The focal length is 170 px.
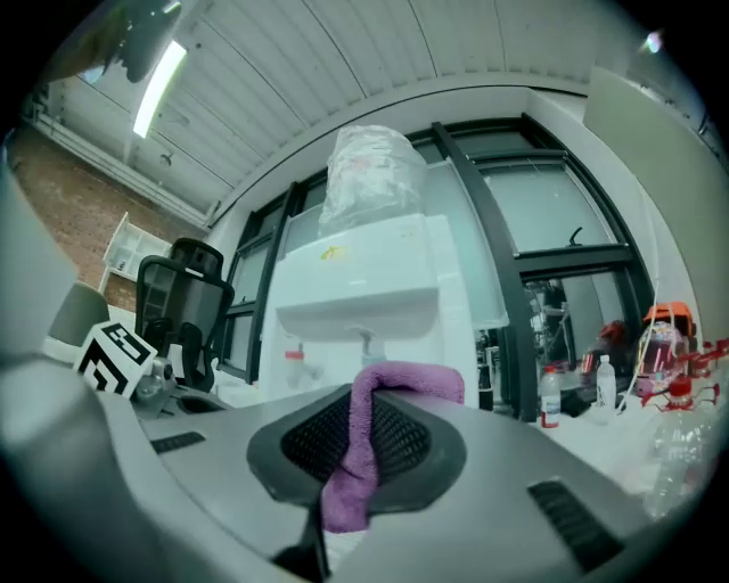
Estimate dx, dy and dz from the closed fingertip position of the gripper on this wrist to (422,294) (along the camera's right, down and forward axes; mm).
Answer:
(67, -57, 66)

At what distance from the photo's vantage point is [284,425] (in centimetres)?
5.4

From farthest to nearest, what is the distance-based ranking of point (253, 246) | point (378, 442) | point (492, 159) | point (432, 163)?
point (253, 246) > point (432, 163) > point (492, 159) > point (378, 442)

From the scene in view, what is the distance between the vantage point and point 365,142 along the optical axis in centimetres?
36.7

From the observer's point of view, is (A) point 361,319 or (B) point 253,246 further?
(B) point 253,246

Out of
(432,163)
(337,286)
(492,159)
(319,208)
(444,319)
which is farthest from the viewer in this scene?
(319,208)

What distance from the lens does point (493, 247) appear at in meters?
0.678

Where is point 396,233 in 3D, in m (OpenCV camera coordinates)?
(0.041, -0.079, 0.200)

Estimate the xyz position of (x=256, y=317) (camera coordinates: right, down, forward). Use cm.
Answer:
(-87.3, 15.1, 127.4)

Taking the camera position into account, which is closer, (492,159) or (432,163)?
(492,159)

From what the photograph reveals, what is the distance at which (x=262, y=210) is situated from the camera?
2138 millimetres

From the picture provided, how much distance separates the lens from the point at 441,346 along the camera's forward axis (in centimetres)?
16.4

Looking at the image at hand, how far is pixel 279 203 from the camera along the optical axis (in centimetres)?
202.8

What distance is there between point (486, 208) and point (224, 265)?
2593 millimetres

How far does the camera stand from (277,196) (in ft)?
6.562

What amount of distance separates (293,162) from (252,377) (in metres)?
2.211

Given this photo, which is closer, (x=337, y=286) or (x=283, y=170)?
(x=337, y=286)

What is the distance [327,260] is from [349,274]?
48 mm

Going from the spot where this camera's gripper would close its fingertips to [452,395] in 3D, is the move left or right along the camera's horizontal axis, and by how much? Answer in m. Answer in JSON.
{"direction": "right", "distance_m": 0.062}

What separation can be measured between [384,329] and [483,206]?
38.73 inches

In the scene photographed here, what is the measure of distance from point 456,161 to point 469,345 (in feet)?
4.489

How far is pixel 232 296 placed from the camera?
2.769 feet

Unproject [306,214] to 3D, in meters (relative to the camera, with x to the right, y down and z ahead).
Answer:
(-0.566, -0.841, 1.573)

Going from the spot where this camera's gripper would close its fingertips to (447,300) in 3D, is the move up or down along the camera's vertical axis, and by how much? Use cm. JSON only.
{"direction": "up", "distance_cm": 5.2}

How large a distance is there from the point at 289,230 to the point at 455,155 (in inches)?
62.78

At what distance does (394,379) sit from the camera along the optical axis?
9.3 cm

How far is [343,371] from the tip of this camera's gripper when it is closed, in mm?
119
